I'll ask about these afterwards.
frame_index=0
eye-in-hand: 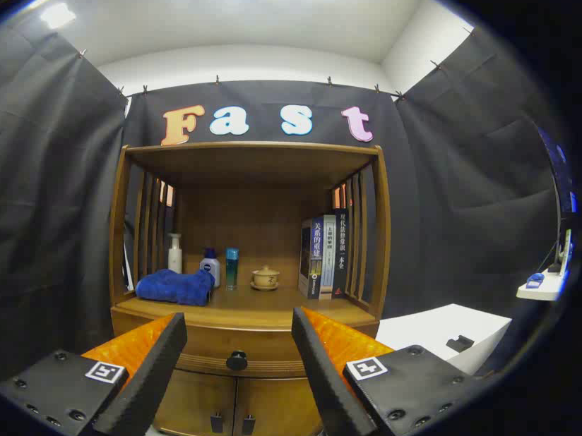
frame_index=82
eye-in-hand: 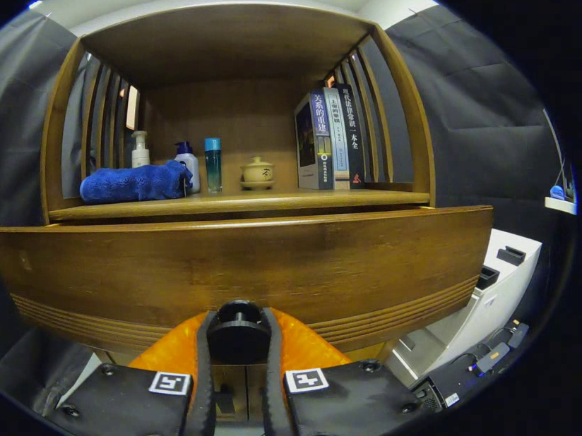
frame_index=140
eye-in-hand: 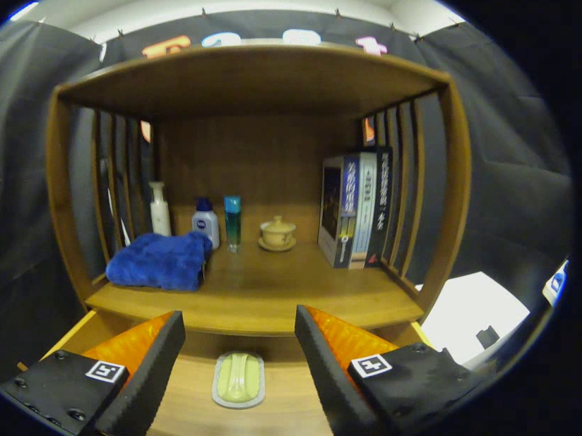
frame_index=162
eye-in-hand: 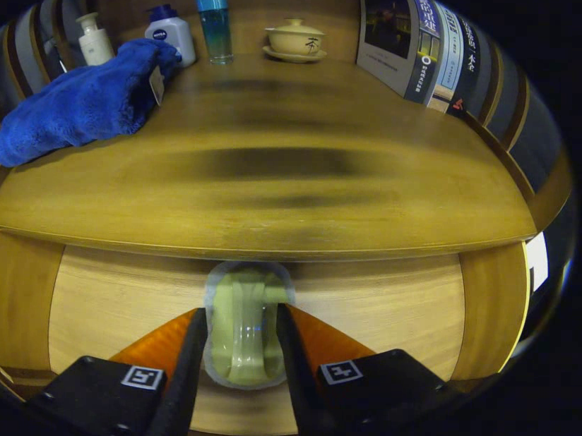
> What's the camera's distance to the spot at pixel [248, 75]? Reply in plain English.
Along the camera's viewing axis, the spot at pixel [248, 75] is 21.8cm out.
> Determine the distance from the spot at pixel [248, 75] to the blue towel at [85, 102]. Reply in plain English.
The spot at pixel [248, 75] and the blue towel at [85, 102] sit about 18.6cm from each other.
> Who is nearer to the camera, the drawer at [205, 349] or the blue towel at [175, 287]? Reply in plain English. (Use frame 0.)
In the depth comparison of the drawer at [205, 349] and the blue towel at [175, 287], the closer one is the drawer.
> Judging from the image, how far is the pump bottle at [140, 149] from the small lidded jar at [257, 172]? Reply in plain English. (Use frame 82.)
The vector from the pump bottle at [140, 149] to the small lidded jar at [257, 172] has a length of 30.2cm.
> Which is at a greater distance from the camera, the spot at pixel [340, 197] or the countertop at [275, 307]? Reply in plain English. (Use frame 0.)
Of the spot at pixel [340, 197] and the countertop at [275, 307], the one farther from the camera is the spot at pixel [340, 197].
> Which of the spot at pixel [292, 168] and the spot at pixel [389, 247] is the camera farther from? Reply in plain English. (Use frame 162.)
Of the spot at pixel [292, 168] and the spot at pixel [389, 247], the more remote from the camera is the spot at pixel [292, 168].
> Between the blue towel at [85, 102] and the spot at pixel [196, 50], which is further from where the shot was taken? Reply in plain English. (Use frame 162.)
Comparing how far the spot at pixel [196, 50] and the blue towel at [85, 102] are from the camera, the farther is the spot at pixel [196, 50].
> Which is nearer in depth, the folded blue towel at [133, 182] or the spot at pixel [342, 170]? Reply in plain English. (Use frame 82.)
Looking at the folded blue towel at [133, 182] and the spot at pixel [342, 170], what sits nearer the lens is the folded blue towel at [133, 182].
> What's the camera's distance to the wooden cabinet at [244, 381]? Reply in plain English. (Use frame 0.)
The estimated depth of the wooden cabinet at [244, 381] from the camera is 34.1cm.
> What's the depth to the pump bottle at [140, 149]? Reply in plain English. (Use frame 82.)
From the look of it, the pump bottle at [140, 149] is 45.7cm from the camera.
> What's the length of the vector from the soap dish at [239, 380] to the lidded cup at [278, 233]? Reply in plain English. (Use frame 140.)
The lidded cup at [278, 233] lies at a distance from the soap dish at [239, 380] of about 36.4cm.
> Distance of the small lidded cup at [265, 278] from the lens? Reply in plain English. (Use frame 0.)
The depth of the small lidded cup at [265, 278] is 68.3cm.
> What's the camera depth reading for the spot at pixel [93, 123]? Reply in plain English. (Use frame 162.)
Seen from the camera, the spot at pixel [93, 123] lies at a depth of 10.3cm.
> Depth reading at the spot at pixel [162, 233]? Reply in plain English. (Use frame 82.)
The camera sees the spot at pixel [162, 233] at a depth of 13.4cm.
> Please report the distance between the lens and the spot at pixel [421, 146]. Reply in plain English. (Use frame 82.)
The depth of the spot at pixel [421, 146] is 29.5cm.
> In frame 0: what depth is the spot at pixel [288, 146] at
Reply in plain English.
Along the camera's viewing axis, the spot at pixel [288, 146] is 46.4cm out.
